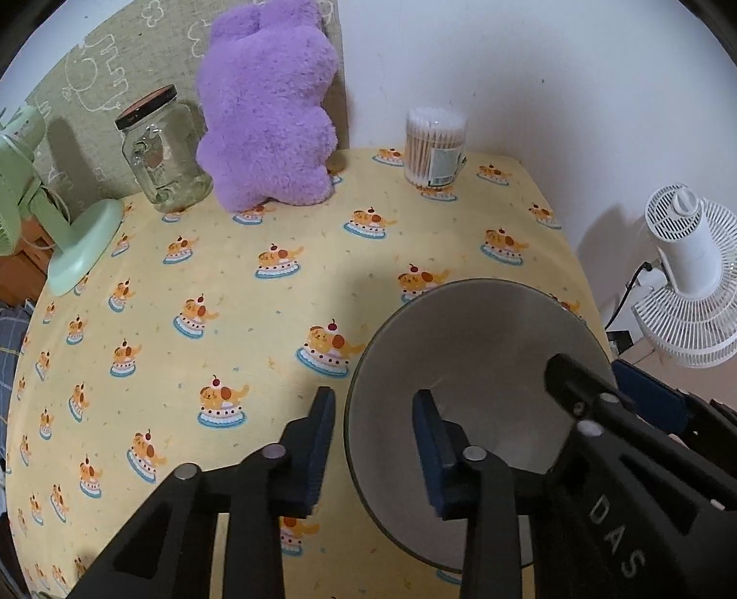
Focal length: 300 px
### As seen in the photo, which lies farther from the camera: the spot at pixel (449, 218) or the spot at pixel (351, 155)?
the spot at pixel (351, 155)

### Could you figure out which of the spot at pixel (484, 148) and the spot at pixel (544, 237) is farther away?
the spot at pixel (484, 148)

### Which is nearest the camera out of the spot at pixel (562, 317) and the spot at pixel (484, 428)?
the spot at pixel (562, 317)

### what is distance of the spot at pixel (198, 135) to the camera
9.9 inches

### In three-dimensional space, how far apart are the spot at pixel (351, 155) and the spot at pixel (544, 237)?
8.8 inches

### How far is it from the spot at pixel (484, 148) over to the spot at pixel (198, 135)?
13.3 inches

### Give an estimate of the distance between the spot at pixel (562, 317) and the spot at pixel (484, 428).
2.8 inches

